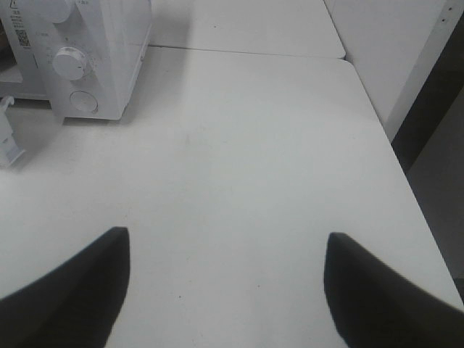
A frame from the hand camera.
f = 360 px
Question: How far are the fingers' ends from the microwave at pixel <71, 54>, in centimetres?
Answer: 39.9 centimetres

